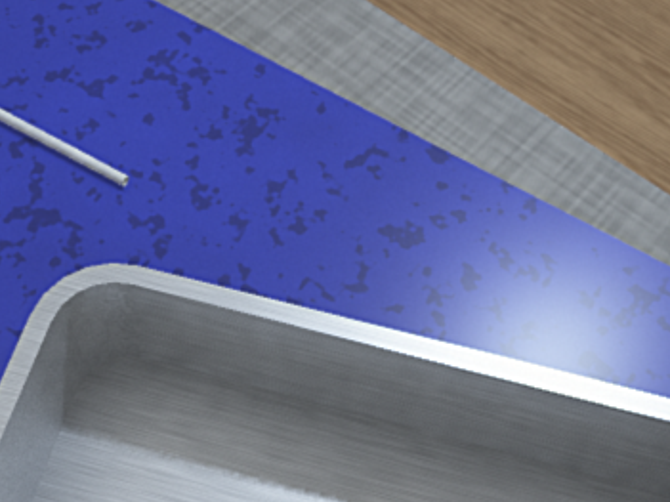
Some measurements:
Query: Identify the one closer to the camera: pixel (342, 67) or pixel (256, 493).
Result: pixel (256, 493)
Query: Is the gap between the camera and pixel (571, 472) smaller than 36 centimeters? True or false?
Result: true
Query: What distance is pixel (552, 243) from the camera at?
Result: 31.1 centimeters
